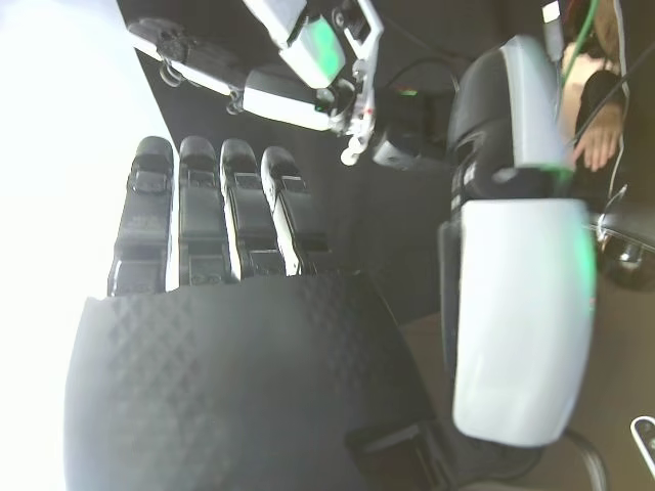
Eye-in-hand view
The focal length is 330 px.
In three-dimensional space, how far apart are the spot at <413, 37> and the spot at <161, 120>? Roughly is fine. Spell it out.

Fifty-three centimetres

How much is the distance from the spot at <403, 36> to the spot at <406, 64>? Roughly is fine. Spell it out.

Six centimetres

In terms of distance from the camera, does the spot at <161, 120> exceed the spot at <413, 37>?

No

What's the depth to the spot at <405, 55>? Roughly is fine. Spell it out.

Sixty-eight centimetres

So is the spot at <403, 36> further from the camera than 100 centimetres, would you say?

No

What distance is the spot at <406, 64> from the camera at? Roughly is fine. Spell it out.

Sixty-eight centimetres

